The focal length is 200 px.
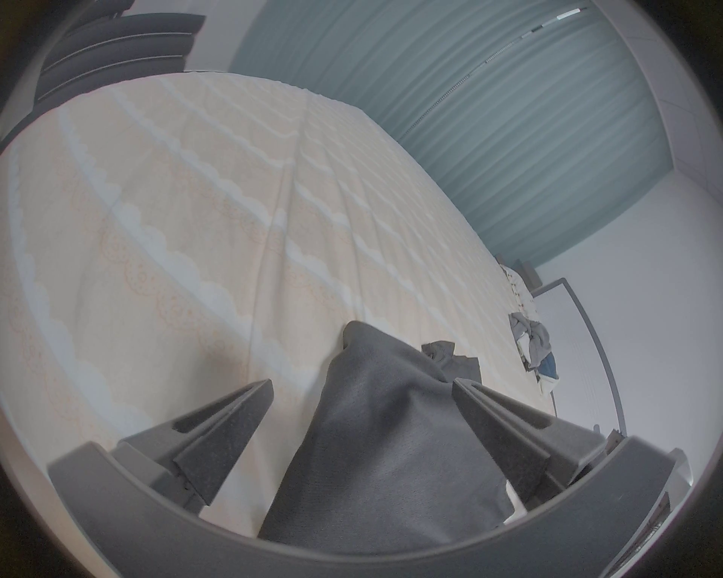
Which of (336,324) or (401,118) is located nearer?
(336,324)

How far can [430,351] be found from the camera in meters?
0.193

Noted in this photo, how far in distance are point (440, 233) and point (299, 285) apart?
0.431 m

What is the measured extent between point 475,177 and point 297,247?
1.621 m

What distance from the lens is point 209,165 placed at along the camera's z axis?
0.412ft

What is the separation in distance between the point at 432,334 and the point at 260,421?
20.5 cm

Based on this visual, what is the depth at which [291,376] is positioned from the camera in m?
0.106

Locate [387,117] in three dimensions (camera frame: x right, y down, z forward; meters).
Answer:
(0.192, -1.206, 1.089)

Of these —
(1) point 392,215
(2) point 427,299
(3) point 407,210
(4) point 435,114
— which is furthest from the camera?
(4) point 435,114

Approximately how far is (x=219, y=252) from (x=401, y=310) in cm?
17.5

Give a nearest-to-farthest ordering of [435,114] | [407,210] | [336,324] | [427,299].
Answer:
[336,324] → [427,299] → [407,210] → [435,114]

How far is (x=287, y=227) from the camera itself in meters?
0.155

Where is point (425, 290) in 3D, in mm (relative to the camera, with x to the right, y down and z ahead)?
(91, 2, 265)

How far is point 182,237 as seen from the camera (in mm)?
94

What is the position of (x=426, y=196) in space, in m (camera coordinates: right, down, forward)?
(0.219, -0.306, 0.591)

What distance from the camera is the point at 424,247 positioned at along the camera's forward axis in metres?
0.341

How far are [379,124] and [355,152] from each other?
118.4 centimetres

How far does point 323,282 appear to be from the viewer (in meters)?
0.156

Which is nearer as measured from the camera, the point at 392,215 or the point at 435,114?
the point at 392,215

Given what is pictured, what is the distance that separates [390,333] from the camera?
0.180 meters

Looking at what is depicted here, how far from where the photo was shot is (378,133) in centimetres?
72.5

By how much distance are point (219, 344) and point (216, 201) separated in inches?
4.22

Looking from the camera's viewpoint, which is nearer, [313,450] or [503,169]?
[313,450]
